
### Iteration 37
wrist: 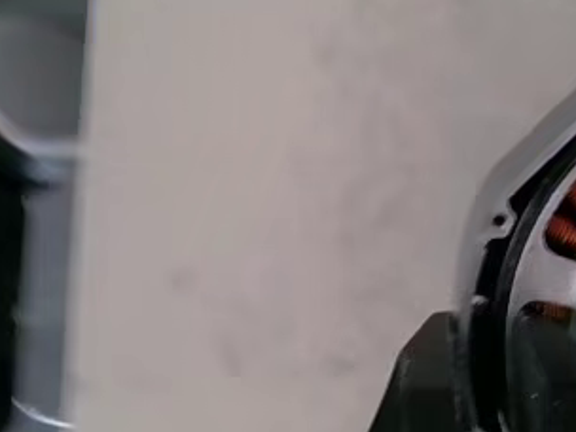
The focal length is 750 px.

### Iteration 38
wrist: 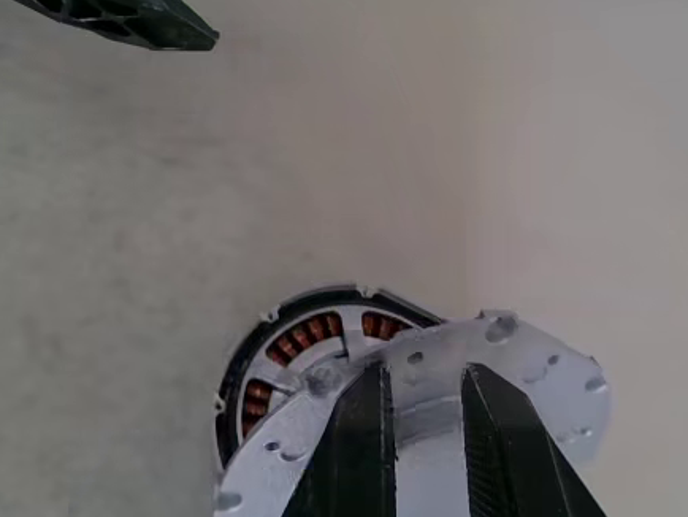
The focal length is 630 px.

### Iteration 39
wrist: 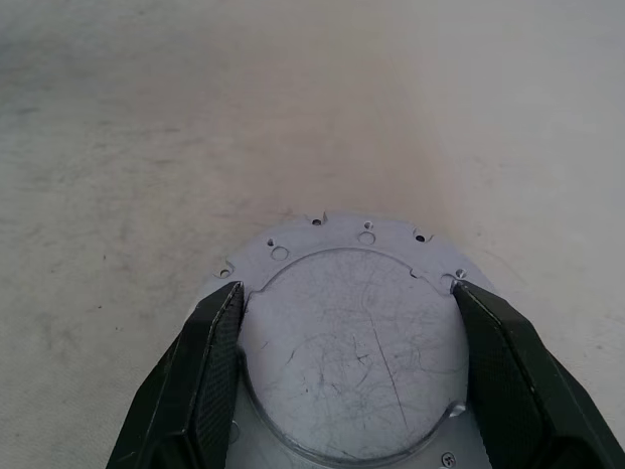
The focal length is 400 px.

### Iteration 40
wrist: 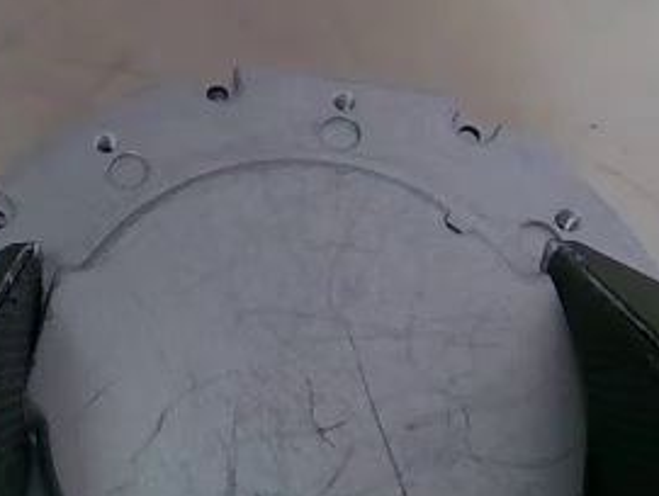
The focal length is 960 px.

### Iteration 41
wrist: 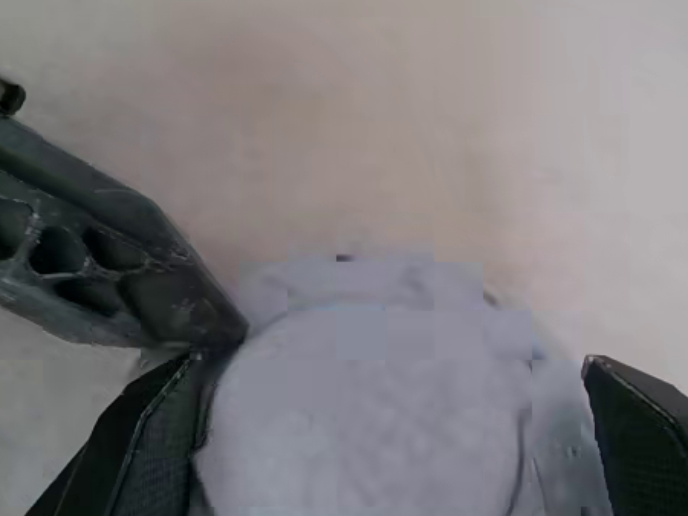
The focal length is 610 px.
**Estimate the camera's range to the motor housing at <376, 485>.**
Somewhere near 8.2 cm.

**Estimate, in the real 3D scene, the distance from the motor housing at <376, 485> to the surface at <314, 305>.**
Around 3.2 cm, point to point.

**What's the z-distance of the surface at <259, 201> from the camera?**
The depth is 14.7 cm.

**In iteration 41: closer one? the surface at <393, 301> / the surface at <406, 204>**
The surface at <393, 301>, it seems.

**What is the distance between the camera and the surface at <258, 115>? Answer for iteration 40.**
Approximately 11.1 cm.

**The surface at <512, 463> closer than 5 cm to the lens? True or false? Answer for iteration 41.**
false

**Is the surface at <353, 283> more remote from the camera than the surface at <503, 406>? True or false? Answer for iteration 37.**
true

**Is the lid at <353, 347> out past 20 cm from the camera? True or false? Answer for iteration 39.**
false

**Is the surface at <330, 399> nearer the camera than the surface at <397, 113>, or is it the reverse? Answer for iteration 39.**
The closer one is the surface at <330, 399>.

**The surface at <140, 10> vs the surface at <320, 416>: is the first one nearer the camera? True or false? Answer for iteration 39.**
false

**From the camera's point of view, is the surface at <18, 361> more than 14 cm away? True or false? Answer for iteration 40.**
false

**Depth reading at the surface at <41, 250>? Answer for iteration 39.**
Its depth is about 12.9 cm.

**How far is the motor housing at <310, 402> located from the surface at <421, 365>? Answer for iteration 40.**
About 1.2 cm.

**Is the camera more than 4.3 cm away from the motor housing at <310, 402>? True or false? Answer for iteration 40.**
true

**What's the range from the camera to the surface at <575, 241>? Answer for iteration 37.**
About 8.7 cm.

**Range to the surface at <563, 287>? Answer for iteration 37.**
I'd estimate 8.6 cm.

